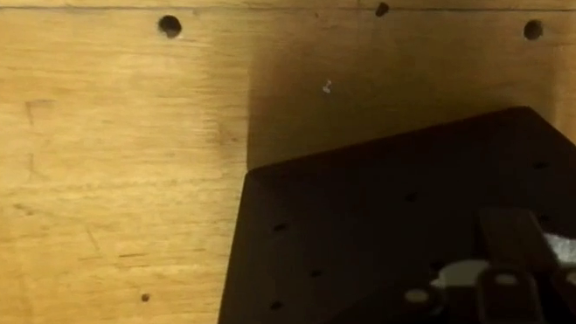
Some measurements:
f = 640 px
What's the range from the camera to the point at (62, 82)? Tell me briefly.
29.0 centimeters, roughly.

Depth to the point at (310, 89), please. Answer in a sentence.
That's 28.9 centimeters.

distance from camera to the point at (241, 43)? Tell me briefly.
28.2 centimeters or so.

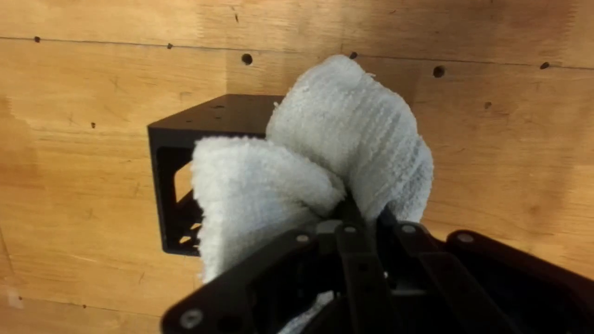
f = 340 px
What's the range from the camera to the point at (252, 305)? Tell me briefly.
9.2 centimeters, roughly.

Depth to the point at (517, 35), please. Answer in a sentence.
That's 25.8 centimeters.

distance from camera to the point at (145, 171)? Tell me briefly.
34.0 centimeters or so.

